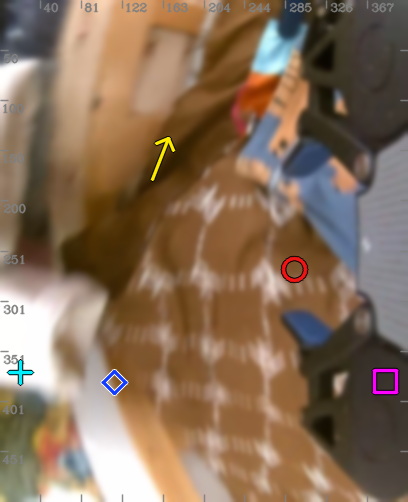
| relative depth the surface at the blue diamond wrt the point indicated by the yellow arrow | 4.2 in. |
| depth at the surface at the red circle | 7.8 in. |
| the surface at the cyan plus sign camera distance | 7.8 in. |
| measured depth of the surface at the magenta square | 1.7 in. |
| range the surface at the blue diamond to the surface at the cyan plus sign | 8.0 in. |
